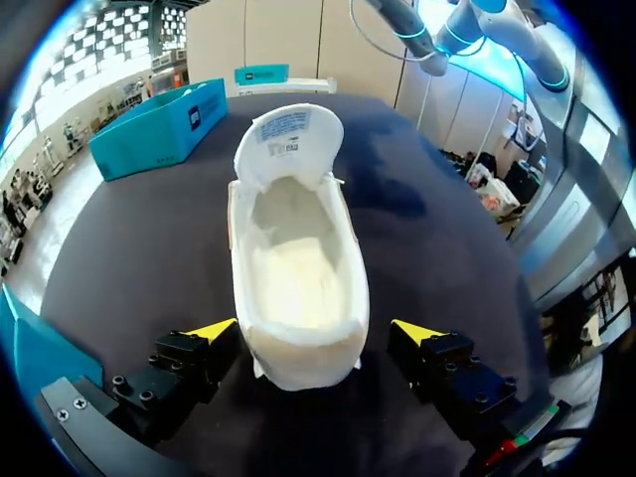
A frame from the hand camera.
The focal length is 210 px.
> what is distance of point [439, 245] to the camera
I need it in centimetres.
Somewhere near 26.1 centimetres.
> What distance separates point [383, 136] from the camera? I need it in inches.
It's about 18.9 inches away.
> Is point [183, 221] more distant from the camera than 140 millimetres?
yes
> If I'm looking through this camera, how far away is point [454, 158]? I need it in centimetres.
Depth: 207.4 centimetres.
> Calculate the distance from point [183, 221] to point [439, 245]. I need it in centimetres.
About 37.1 centimetres.
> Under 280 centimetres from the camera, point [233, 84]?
yes
